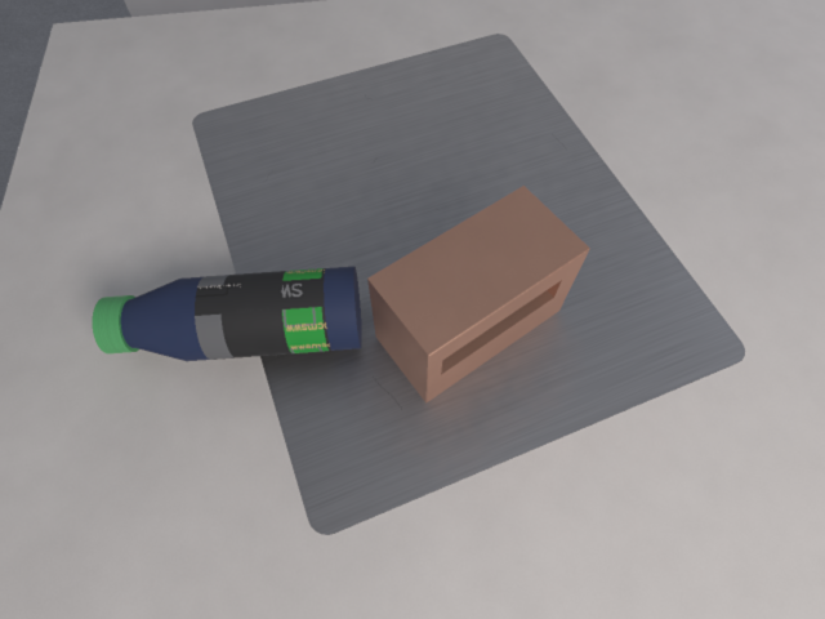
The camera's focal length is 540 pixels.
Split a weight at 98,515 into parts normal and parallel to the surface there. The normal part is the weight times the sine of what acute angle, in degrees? about 90 degrees
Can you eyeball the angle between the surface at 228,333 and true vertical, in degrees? about 39 degrees
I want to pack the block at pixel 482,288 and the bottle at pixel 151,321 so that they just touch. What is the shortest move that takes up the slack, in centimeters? about 0.8 cm
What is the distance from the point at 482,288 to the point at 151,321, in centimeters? about 16.2 cm
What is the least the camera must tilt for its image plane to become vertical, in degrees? about 62 degrees
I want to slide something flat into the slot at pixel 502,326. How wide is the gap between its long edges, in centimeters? about 1.8 cm
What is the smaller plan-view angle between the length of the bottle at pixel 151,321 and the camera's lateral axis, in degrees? about 5 degrees
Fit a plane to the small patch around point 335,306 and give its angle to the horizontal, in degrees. about 25 degrees
